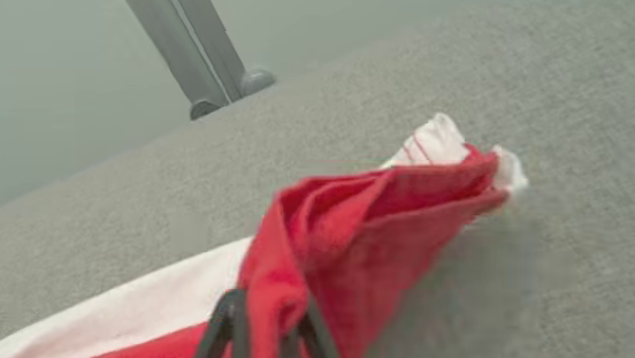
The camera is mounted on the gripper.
- in the picture how much farther away the point at (x=176, y=7) is than the point at (x=490, y=327)
Give it in m.
- approx. 0.421 m
- Between the bunched ridge seen at (x=366, y=215) and the point at (x=503, y=111), how much farther out is the latter (m)?
- approx. 0.112 m
- Estimate how far from the lens the point at (x=35, y=2) is. Give it in m.
- approx. 0.560 m
- Okay, the point at (x=267, y=2) versus the point at (x=199, y=159): which one's closer to the camera?
- the point at (x=199, y=159)
- How far off is the point at (x=490, y=327) from the bunched ridge seen at (x=366, y=215) (m)?
- approx. 0.066 m
- How far back from the lens is the point at (x=205, y=292) (m)?
- approx. 0.196 m
